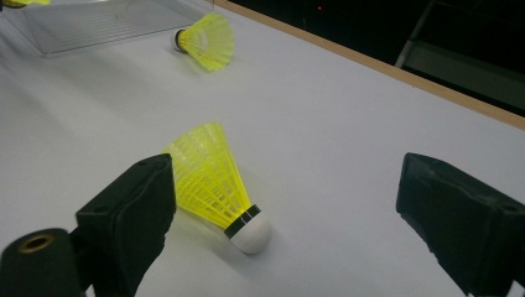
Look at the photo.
(1) Looking at the picture, what's the actual width of the yellow shuttlecock at x=204, y=40 in meters? Reply in plain English.
Solution: 0.061 m wide.
